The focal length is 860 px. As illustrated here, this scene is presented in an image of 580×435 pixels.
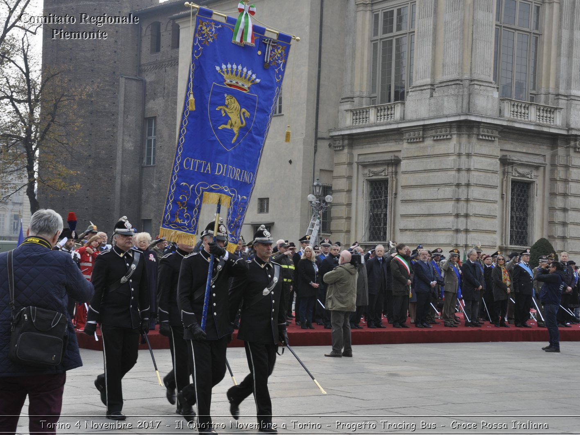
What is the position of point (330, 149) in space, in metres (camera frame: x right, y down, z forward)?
(1.64, -2.71, 34.55)

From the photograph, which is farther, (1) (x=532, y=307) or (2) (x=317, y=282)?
(1) (x=532, y=307)

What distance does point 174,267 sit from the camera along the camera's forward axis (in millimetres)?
10047

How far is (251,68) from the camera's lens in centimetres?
1208

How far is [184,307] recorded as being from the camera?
28.5 ft

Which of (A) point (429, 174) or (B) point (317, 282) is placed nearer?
(B) point (317, 282)

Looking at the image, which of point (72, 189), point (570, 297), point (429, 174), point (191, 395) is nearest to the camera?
point (191, 395)

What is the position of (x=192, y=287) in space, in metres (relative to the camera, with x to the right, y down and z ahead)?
(-1.01, 0.72, 8.91)

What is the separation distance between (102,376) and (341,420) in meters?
2.69

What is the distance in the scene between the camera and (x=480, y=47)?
98.5ft

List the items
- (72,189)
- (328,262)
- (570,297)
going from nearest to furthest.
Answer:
(328,262) → (570,297) → (72,189)

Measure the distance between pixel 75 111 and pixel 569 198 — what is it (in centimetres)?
2658

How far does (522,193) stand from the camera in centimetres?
3178

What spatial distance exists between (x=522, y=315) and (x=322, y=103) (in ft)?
46.2

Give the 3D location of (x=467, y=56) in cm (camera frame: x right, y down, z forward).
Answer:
(617, -561, 2998)

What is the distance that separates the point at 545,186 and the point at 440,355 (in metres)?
16.9

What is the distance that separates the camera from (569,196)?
3204 centimetres

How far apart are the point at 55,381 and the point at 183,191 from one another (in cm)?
505

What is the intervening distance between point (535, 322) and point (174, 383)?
1799 cm

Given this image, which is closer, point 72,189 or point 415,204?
point 415,204

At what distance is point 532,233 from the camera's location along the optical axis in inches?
1255

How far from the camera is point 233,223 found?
11.5 m

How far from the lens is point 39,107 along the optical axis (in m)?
38.6
